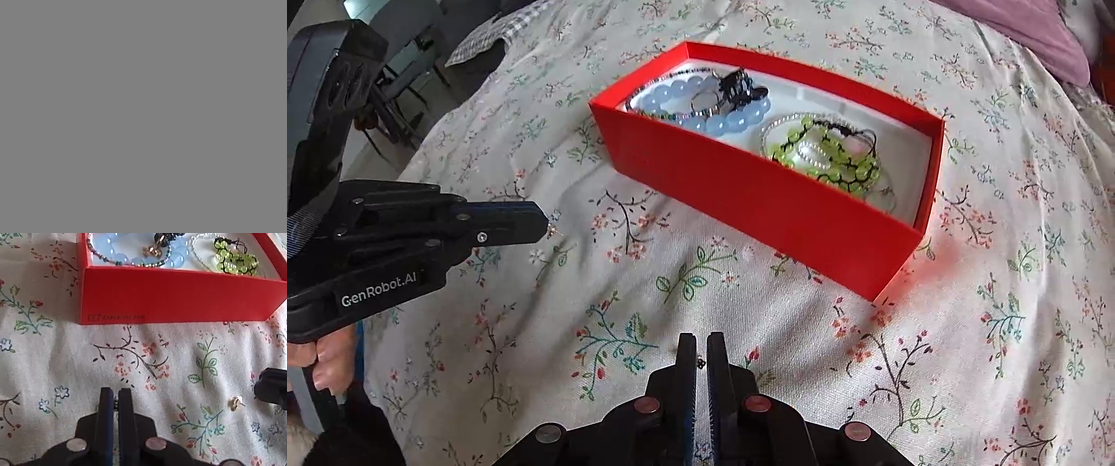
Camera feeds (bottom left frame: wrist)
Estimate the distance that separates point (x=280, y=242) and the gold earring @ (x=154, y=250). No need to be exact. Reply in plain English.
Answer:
The estimated distance from the gold earring @ (x=154, y=250) to point (x=280, y=242) is 26 centimeters.
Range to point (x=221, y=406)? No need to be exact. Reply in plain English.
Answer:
Measured from the camera, point (x=221, y=406) is 18 centimeters away.
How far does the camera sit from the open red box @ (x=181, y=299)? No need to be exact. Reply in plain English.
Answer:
The open red box @ (x=181, y=299) lies at roughly 17 centimeters from the camera.
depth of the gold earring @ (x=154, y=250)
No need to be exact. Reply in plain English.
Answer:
The scene depth at the gold earring @ (x=154, y=250) is 17 centimeters.
